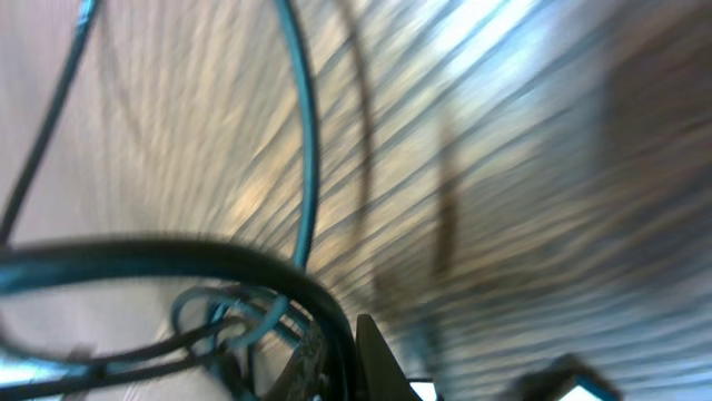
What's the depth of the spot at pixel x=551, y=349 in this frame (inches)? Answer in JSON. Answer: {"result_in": 3.4}
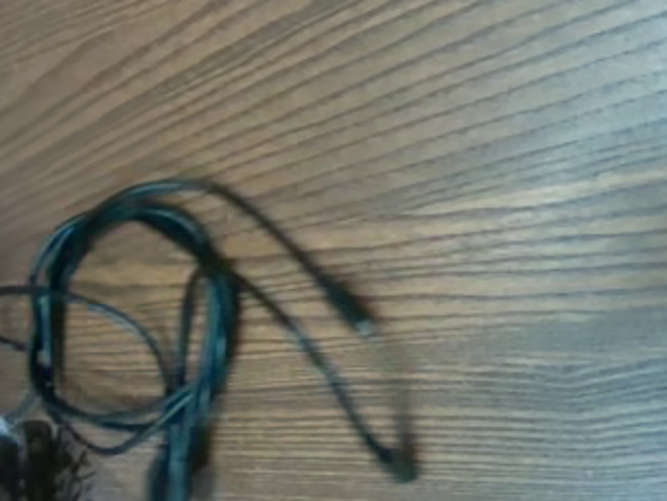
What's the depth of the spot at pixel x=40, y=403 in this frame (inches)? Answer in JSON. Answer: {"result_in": 18.0}
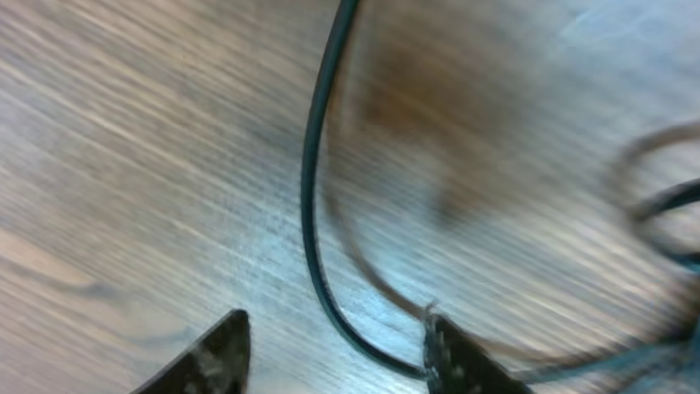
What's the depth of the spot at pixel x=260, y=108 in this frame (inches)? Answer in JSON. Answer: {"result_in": 4.6}
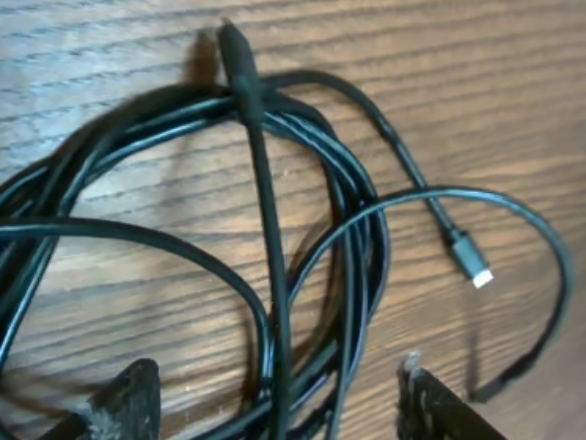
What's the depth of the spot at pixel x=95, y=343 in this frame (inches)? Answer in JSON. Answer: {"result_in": 6.2}
